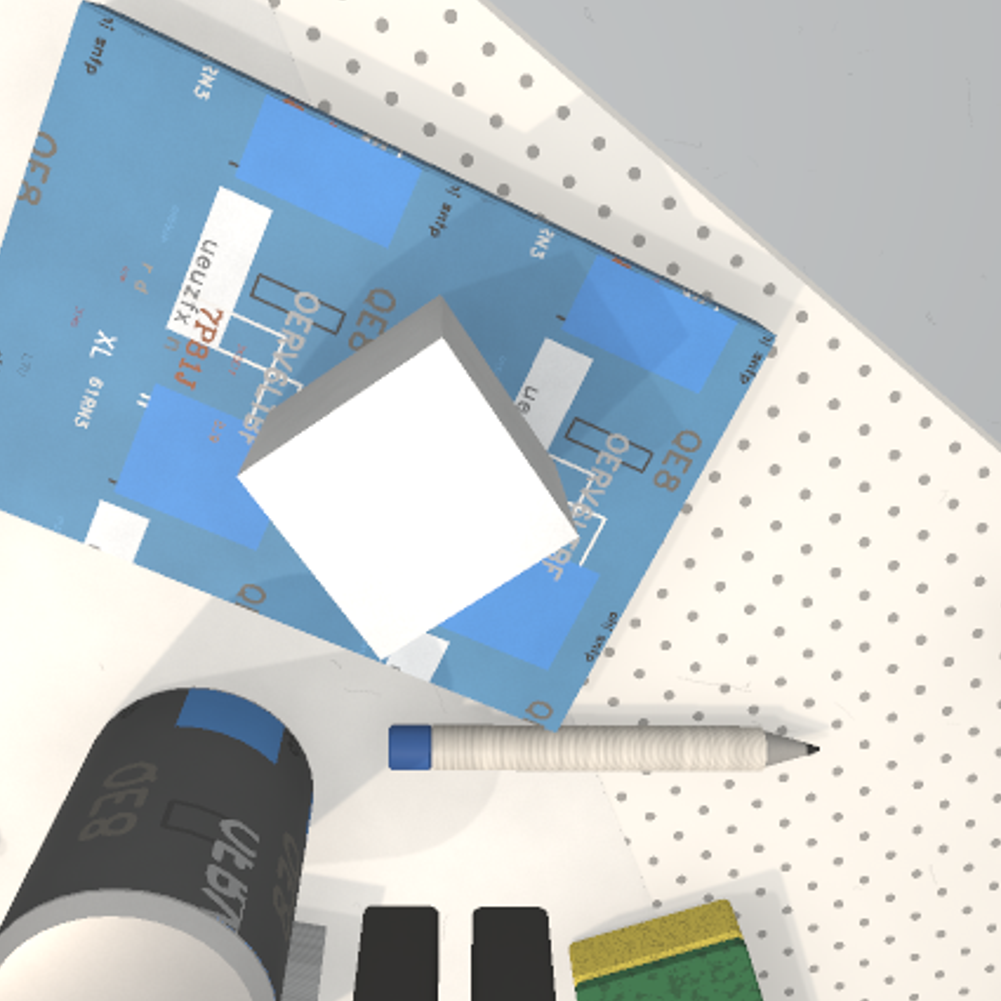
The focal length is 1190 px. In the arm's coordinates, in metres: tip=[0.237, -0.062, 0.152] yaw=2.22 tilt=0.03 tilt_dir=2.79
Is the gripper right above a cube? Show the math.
Cube: pixel (408, 481)
Going straight down, the gripper lands at: (440, 437)
Error right in the image ≈ -0.008 m
Error up in the image ≈ -0.010 m
Image right, in the arm's axes = (cos(yaw), sin(yaw)) = (cos(2.22), sin(2.22)) = (-0.605, 0.797)
Image up, in the arm's axes = (-sin(yaw), cos(yaw)) = (-0.797, -0.605)
Move = error right × image right + error up × image up = -0.008 × (-0.605, 0.797) + (-0.010) × (-0.797, -0.605) = (0.013, 0.000) m
Target = tip + move = (0.237, -0.062) + (0.013, 0.000) = (0.250, -0.062) m
Distance to move = √(0.013² + 0.000²) = 0.013 m
Lined up (within 0.02 m)? 0.013 < 0.02, so yes
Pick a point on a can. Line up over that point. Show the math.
Can: pixel (156, 912)
Going straight down, the gripper lands at: (440, 437)
Error right in the image ≈ -0.067 m
Error up in the image ≈ -0.108 m
Image right, in the arm's axes = (cos(yaw), sin(yaw)) = (cos(2.22), sin(2.22)) = (-0.605, 0.797)
Image up, in the arm's axes = (-sin(yaw), cos(yaw)) = (-0.797, -0.605)
Move = error right × image right + error up × image up = -0.067 × (-0.605, 0.797) + (-0.108) × (-0.797, -0.605) = (0.127, 0.012) m
Target = tip + move = (0.237, -0.062) + (0.127, 0.012) = (0.364, -0.050) m
Distance to move = √(0.127² + 0.012²) = 0.128 m
Lined up to begin with (within 0.02 m)? 0.128 ≥ 0.02, so no
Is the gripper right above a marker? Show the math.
Marker: pixel (592, 747)
Going straight down, the gripper lands at: (440, 437)
Error right in the image ≈ 0.049 m
Error up in the image ≈ -0.121 m
Image right, in the arm's axes = (cos(yaw), sin(yaw)) = (cos(2.22), sin(2.22)) = (-0.605, 0.797)
Image up, in the arm's axes = (-sin(yaw), cos(yaw)) = (-0.797, -0.605)
Move = error right × image right + error up × image up = 0.049 × (-0.605, 0.797) + (-0.121) × (-0.797, -0.605) = (0.067, 0.112) m
Target = tip + move = (0.237, -0.062) + (0.067, 0.112) = (0.304, 0.050) m
Distance to move = √(0.067² + 0.112²) = 0.131 m
Lined up (within 0.02 m)? 0.131 ≥ 0.02, so no
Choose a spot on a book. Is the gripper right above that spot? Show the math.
Book: pixel (267, 281)
Going straight down, the gripper lands at: (440, 437)
Error right in the image ≈ -0.046 m
Error up in the image ≈ 0.026 m
Image right, in the arm's axes = (cos(yaw), sin(yaw)) = (cos(2.22), sin(2.22)) = (-0.605, 0.797)
Image up, in the arm's axes = (-sin(yaw), cos(yaw)) = (-0.797, -0.605)
Move = error right × image right + error up × image up = -0.046 × (-0.605, 0.797) + 0.026 × (-0.797, -0.605) = (0.007, -0.052) m
Target = tip + move = (0.237, -0.062) + (0.007, -0.052) = (0.244, -0.114) m
Distance to move = √(0.007² + (-0.052)²) = 0.052 m
Lined up (within 0.02 m)? 0.052 ≥ 0.02, so no
